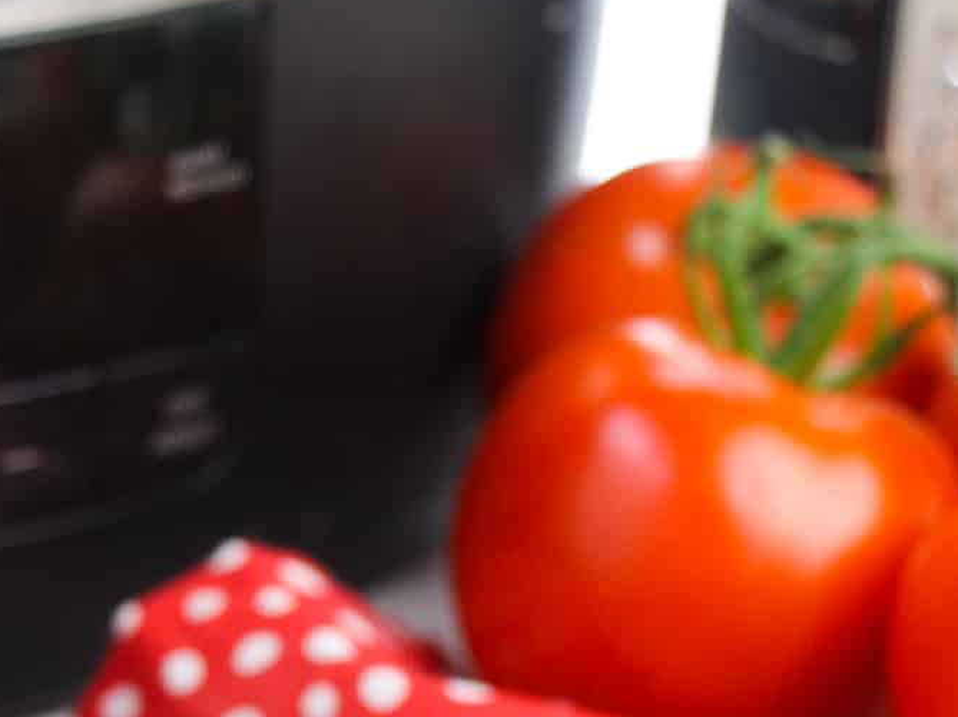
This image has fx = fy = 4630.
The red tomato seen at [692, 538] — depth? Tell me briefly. It's about 0.760 meters away.
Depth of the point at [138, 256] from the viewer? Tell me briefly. Maybe 0.743 meters.
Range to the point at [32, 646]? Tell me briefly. It's roughly 0.774 meters from the lens.
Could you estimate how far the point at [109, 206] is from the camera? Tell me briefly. The camera is 0.736 meters from the point at [109, 206].
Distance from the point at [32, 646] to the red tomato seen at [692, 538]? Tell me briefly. Roughly 0.111 meters in a straight line.
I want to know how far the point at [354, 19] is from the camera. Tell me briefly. It's roughly 0.749 meters from the lens.
